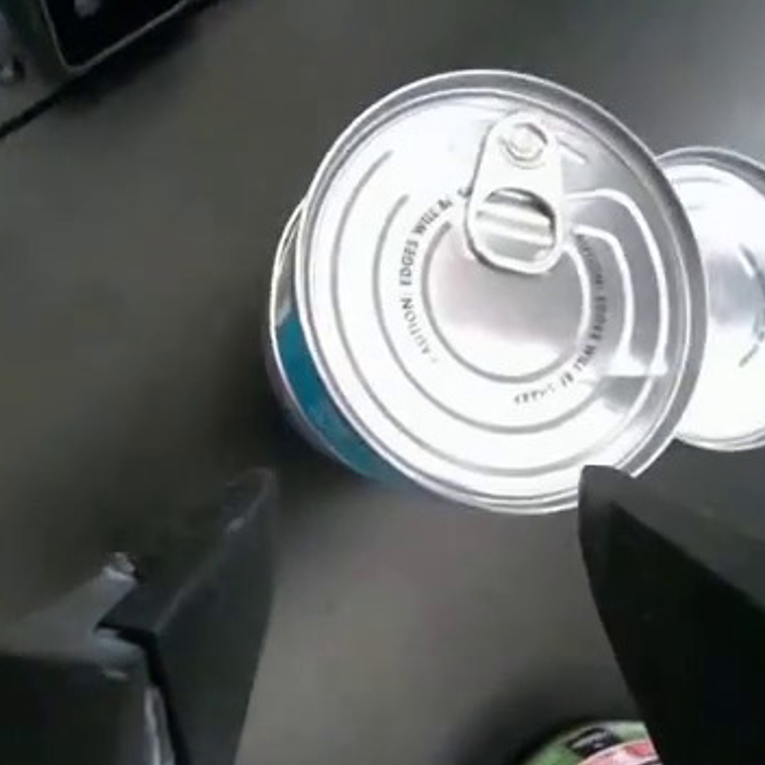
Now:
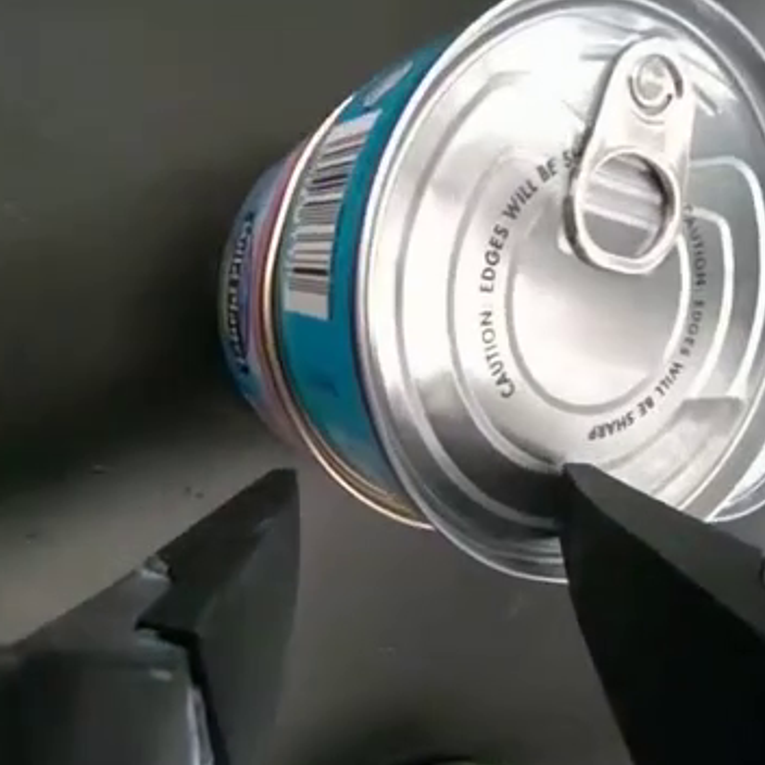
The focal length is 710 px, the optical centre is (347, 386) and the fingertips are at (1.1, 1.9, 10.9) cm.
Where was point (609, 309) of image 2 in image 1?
[517, 301]
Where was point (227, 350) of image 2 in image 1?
[280, 405]
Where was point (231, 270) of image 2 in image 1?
[265, 347]
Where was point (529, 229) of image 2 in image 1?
[435, 243]
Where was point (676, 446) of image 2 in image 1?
[606, 415]
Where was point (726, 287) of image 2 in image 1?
[625, 287]
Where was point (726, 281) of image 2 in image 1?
[624, 282]
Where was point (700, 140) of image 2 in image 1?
[575, 178]
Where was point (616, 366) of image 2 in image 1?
[531, 344]
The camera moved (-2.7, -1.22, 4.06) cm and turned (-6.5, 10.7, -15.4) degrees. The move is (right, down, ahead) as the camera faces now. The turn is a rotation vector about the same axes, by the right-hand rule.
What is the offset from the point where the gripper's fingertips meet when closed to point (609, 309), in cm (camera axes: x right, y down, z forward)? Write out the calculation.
Same point in image 1: (517, 301)
Lens distortion: small
With the camera's turn undone = (517, 301) rotated by (6.5, -10.7, 15.4) degrees = (411, 253)
Disparity in x = 411 − 609 = -198 px
Pixels from centre = 411 − 347 = 64 px
Depth = (focal length × move right − pixels from centre × move ahead) / disparity = (710 × (-2.7) − 64 × 4.06) / (-198) = (-1917 − 259.84) / (-198) = -2176.84 / (-198) = 11.0 cm
Right of the camera = (x − centre x) × depth / focal length = (609 − 347) × 11.0 / 710 = 4.1 cm
Down from the camera = (y − centre y) × depth / focal length = (309 − 386) × 11.0 / 710 = -1.2 cm
From the fingertips = (right, down, depth) − fingertips = (4.1, -1.2, 11.0) − (1.1, 1.9, 10.9) = (3.0, -3.1, 0.1) cm
Would closing now pinch that exact spot? no
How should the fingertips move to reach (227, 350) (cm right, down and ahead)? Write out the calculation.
Same point in image 1: (280, 405)
Lens distortion: small
With the camera's turn undone = (280, 405) rotated by (6.5, -10.7, 15.4) degrees = (151, 287)
Disparity in x = 151 − 227 = -76 px
Pixels from centre = 151 − 347 = -196 px
Depth = (focal length × move right − pixels from centre × move ahead) / disparity = (710 × (-2.7) − (-196) × 4.06) / (-76) = (-1917 − (-795.76)) / (-76) = -1121.24 / (-76) = 14.8 cm
Right of the camera = (x − centre x) × depth / focal length = (227 − 347) × 14.8 / 710 = -2.5 cm
Down from the camera = (y − centre y) × depth / focal length = (350 − 386) × 14.8 / 710 = -0.8 cm
From the fingertips = (right, down, depth) − fingertips = (-2.5, -0.8, 14.8) − (1.1, 1.9, 10.9) = (-3.6, -2.7, 3.9) cm
Would closing now pinch that exact spot? no
